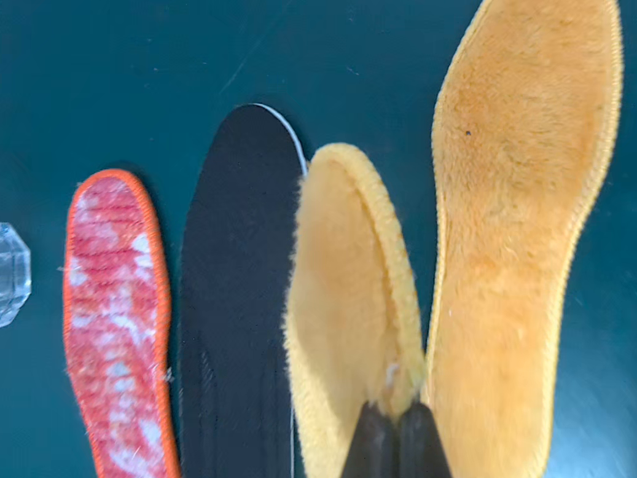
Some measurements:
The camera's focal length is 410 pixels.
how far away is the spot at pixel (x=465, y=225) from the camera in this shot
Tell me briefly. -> The spot at pixel (x=465, y=225) sits 18.1 cm from the camera.
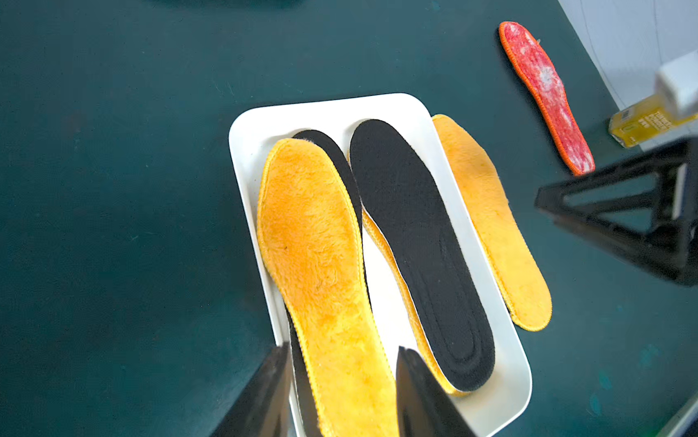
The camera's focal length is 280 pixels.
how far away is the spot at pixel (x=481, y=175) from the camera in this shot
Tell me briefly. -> The spot at pixel (x=481, y=175) sits 31.0 cm from the camera.
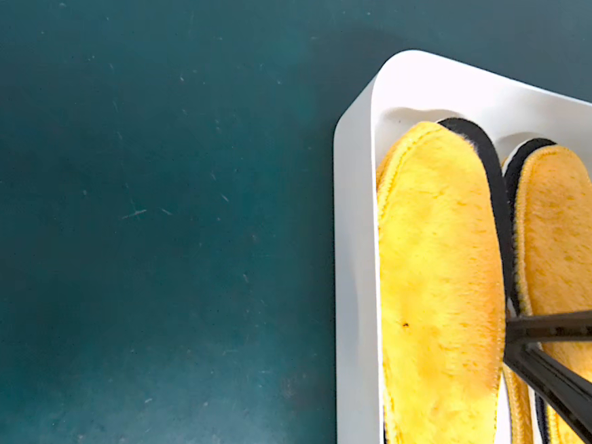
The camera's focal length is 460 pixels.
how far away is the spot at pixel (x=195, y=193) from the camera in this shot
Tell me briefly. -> The spot at pixel (x=195, y=193) sits 17.8 cm from the camera.
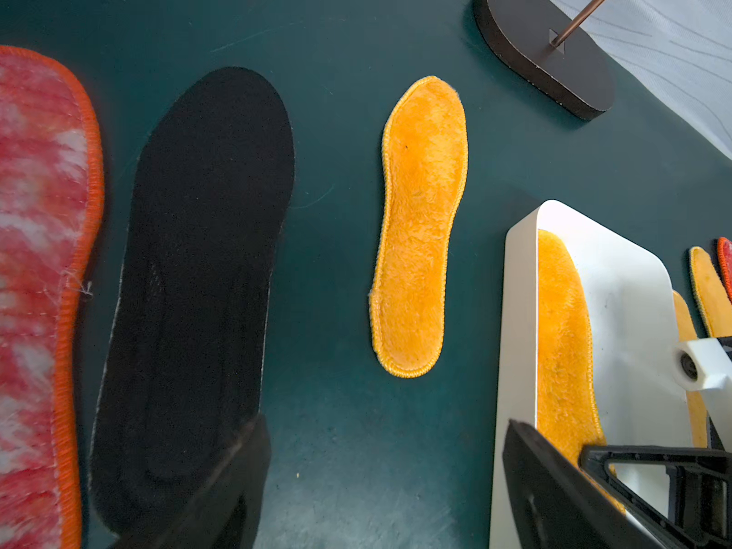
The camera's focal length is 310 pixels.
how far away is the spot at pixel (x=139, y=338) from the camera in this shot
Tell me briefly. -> The spot at pixel (x=139, y=338) sits 15.5 cm from the camera.
